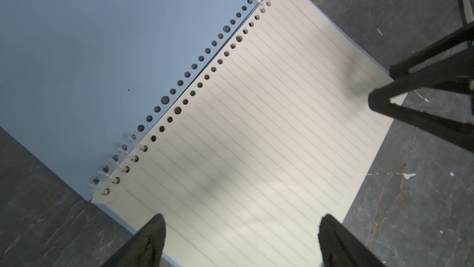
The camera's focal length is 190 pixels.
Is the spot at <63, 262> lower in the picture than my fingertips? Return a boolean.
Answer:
true
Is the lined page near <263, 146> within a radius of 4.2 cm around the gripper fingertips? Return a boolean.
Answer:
false
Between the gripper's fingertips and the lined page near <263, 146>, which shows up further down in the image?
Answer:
the gripper's fingertips
